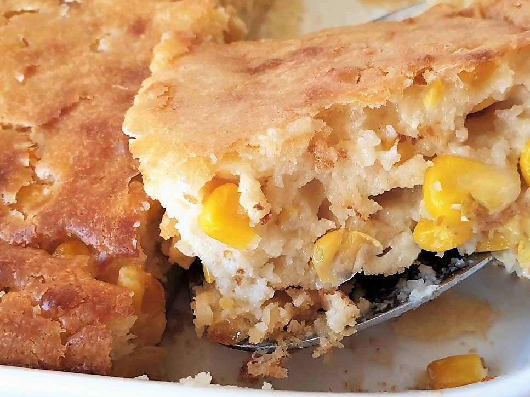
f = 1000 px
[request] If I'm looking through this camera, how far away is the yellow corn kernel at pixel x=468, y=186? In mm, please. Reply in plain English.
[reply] The estimated depth of the yellow corn kernel at pixel x=468, y=186 from the camera is 123 mm.
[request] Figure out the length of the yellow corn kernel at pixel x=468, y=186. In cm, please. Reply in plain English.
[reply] The longest visible dimension of the yellow corn kernel at pixel x=468, y=186 is 1.2 cm.
